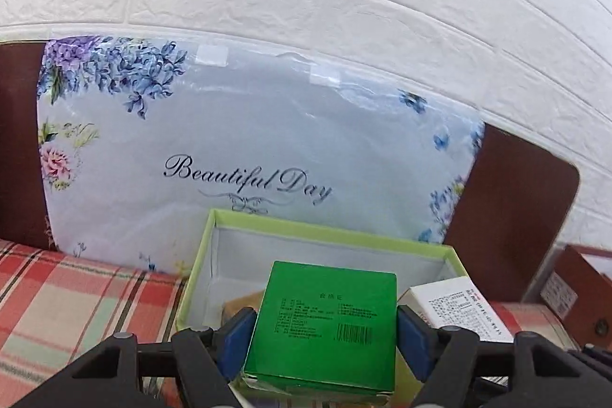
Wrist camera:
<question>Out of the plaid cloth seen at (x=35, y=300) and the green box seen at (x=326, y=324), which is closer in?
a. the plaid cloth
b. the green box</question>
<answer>b</answer>
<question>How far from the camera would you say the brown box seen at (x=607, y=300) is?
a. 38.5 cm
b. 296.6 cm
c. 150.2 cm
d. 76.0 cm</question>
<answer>a</answer>
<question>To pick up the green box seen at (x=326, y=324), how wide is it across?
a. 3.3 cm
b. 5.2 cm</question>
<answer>b</answer>
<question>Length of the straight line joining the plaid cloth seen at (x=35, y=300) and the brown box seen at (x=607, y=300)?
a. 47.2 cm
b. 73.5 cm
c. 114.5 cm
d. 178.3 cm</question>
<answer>b</answer>
